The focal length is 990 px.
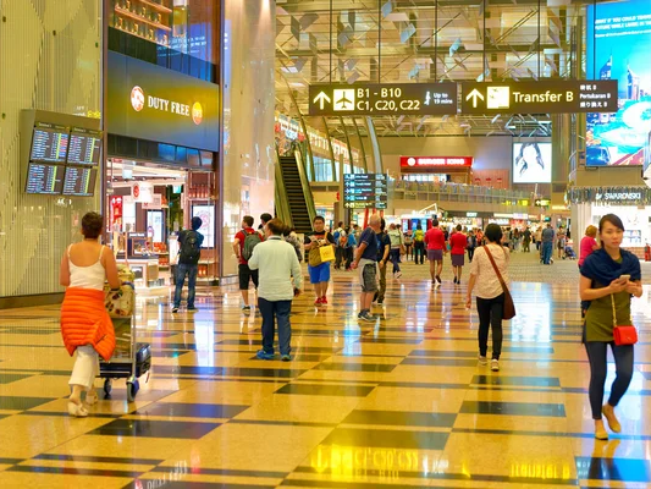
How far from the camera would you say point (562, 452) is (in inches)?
246

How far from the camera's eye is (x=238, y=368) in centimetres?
990

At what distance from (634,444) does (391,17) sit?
3237cm

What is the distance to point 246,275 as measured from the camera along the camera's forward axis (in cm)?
1648

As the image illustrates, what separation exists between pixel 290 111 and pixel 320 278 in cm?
4755

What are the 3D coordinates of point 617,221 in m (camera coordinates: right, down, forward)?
(2.00, -0.15, 6.75)

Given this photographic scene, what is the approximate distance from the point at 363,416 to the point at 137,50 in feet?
49.4

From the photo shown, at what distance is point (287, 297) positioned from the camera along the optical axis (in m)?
10.6

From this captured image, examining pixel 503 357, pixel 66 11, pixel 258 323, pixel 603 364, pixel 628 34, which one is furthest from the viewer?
pixel 628 34

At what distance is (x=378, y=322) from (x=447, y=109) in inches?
394

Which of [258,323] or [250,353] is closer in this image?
[250,353]

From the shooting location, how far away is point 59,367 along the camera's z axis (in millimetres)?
10007

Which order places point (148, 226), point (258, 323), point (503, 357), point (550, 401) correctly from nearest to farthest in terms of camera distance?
point (550, 401) → point (503, 357) → point (258, 323) → point (148, 226)

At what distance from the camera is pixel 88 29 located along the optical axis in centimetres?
1883

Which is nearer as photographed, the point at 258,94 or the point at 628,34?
the point at 258,94

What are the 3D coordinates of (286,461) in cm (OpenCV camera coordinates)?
(-24, 131, 601)

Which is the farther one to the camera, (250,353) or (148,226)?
(148,226)

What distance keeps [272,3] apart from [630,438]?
23.5 meters

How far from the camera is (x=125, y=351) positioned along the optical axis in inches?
325

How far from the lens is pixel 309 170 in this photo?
5931cm

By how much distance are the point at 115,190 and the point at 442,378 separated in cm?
1609

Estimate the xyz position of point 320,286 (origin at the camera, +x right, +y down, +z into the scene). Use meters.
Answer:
(-0.09, 0.77, 18.21)

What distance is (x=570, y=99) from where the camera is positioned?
23.2 m
